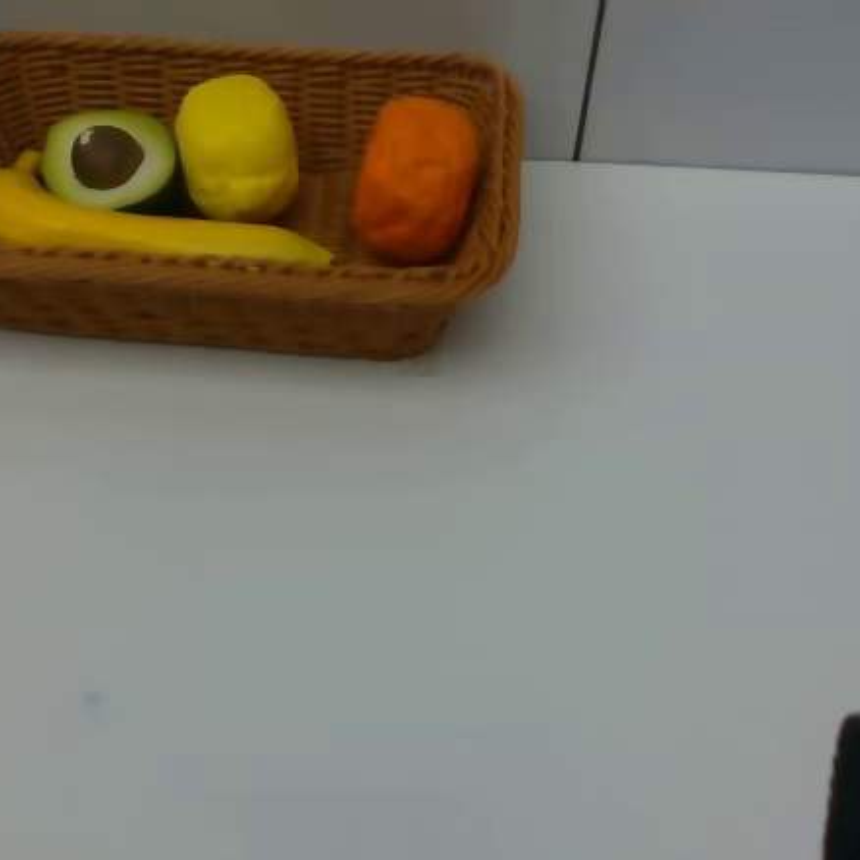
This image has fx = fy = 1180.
From the viewpoint of this photo, the light basket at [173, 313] is 0.538 m away.
Measured from the camera, the orange is 0.534 m away.
The lateral move that lines the hand up with the orange is 0.037 m right.
